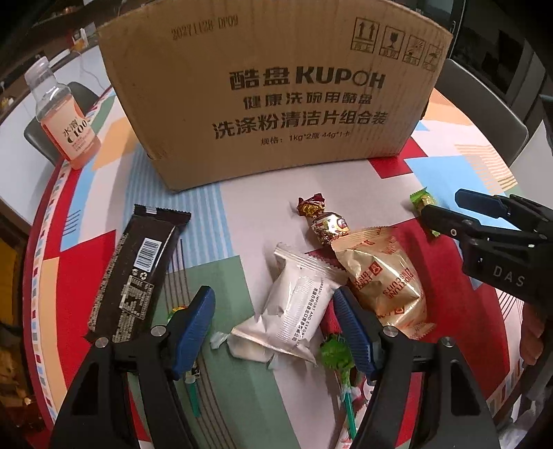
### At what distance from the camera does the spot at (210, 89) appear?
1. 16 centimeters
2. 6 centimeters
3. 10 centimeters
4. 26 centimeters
3

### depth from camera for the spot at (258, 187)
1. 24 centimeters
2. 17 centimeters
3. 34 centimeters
2

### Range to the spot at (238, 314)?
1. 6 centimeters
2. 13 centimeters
2

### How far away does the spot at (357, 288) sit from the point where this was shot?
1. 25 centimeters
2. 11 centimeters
2

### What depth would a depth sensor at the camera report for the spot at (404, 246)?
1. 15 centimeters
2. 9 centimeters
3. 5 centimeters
1

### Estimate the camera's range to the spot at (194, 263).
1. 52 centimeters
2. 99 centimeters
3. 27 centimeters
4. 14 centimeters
4

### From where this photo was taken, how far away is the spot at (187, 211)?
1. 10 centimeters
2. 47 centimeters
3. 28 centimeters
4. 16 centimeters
4

